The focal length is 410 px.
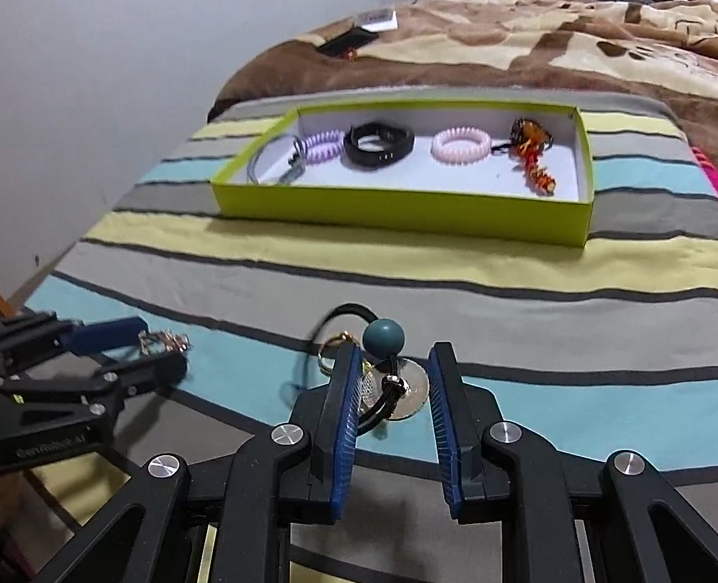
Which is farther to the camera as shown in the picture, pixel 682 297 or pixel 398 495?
pixel 682 297

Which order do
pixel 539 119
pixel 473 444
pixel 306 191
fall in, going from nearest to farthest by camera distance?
pixel 473 444, pixel 306 191, pixel 539 119

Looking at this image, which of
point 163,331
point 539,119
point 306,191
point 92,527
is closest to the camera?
point 92,527

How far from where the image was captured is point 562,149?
0.964 ft

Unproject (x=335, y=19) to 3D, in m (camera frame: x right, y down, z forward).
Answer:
(-0.139, -1.318, 1.667)

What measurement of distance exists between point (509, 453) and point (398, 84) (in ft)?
2.223

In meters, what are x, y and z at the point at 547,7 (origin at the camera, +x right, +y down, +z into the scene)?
(0.627, -0.952, 1.018)

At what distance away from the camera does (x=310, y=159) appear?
1.154 ft

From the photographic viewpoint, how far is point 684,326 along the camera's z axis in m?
0.159

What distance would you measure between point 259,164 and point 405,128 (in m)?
0.137

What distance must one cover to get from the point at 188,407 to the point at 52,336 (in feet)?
0.326

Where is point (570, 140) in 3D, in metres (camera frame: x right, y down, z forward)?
(0.179, -0.126, 0.295)

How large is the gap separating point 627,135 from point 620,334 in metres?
0.226

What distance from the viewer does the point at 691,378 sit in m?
0.140

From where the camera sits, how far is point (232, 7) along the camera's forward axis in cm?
132.1

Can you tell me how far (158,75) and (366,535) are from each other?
1661mm

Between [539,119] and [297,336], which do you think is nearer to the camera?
[297,336]

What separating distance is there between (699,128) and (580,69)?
28.5cm

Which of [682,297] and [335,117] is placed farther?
[335,117]

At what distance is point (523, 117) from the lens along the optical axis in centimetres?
30.7

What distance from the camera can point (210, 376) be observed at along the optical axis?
211mm

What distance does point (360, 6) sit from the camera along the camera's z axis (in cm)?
171.5

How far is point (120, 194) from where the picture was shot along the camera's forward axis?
1398mm
